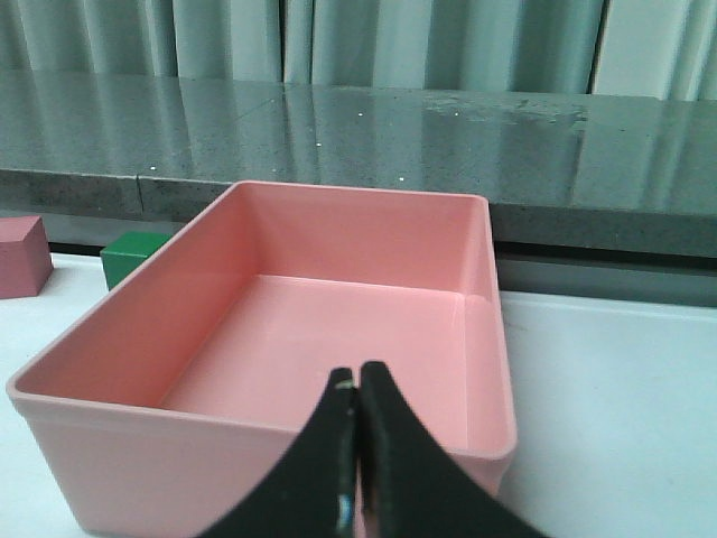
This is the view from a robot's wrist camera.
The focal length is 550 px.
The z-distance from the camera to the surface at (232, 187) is 499 millimeters.
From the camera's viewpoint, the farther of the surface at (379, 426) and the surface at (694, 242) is the surface at (694, 242).
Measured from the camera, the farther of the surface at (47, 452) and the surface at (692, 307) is the surface at (692, 307).
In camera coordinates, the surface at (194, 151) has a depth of 626 millimeters.
